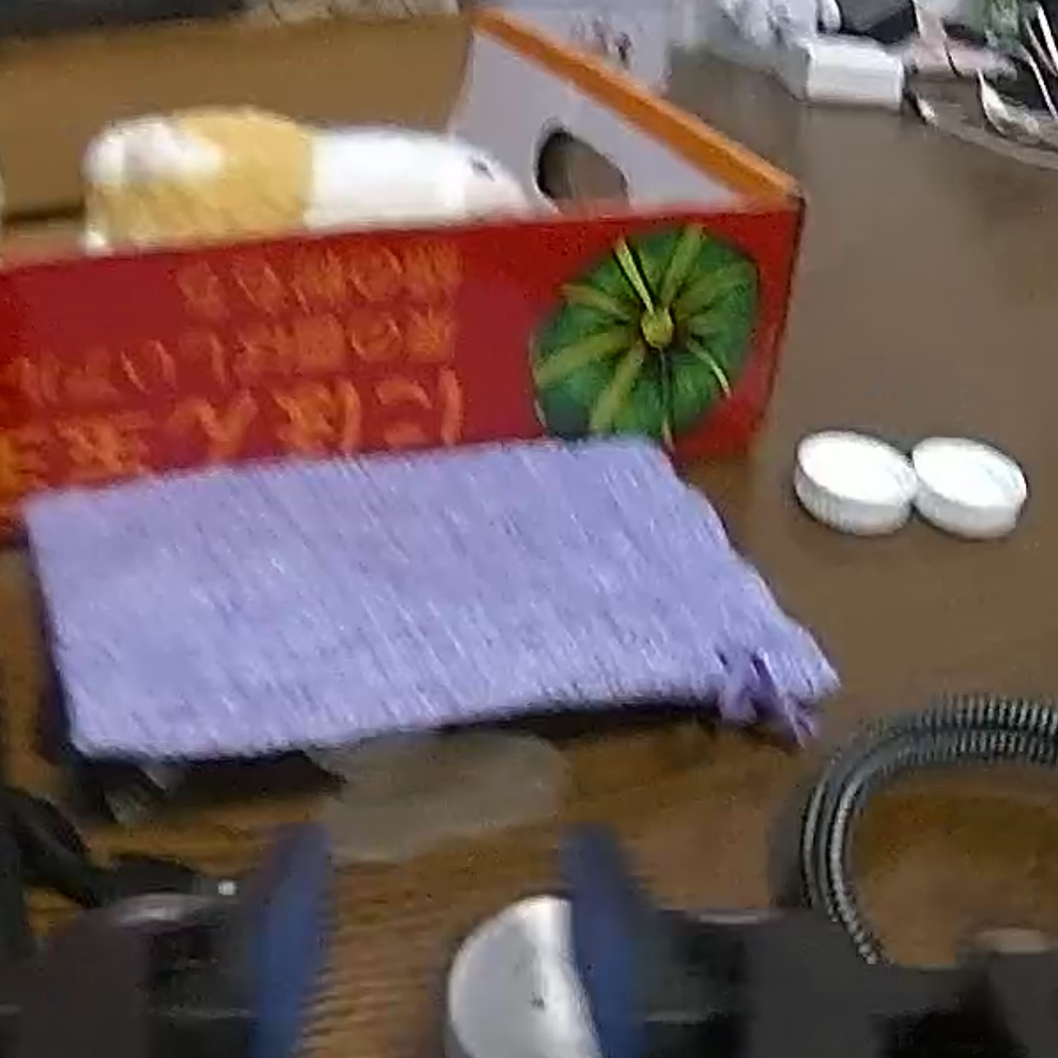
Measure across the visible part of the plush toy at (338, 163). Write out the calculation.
Physical size ≈ 11.6 cm
Endpoints: (88, 186), (481, 151)
Apparent size = √((481 - 88)² + (186 - 151)²) = 395 px
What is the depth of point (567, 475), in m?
0.291
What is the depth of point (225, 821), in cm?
22.1
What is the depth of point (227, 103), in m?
0.459
